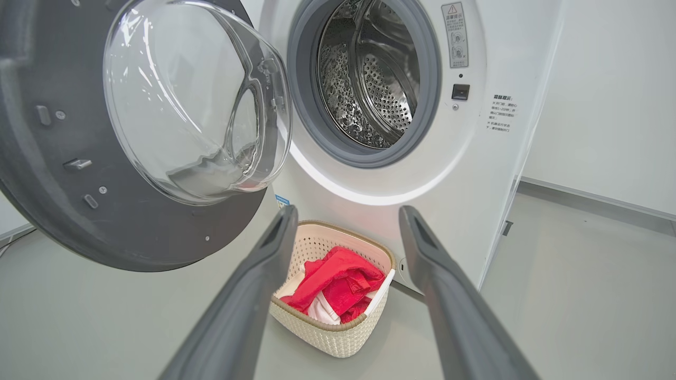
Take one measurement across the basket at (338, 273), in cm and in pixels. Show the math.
Actual size ~ 23.2 cm
Endpoints: (312, 345), (353, 232)
Size in pixels = sqrt((353 - 312)**2 + (345 - 232)**2) = 120 px
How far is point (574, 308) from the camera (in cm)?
52.4
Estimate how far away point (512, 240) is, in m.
0.710
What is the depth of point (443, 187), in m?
0.407
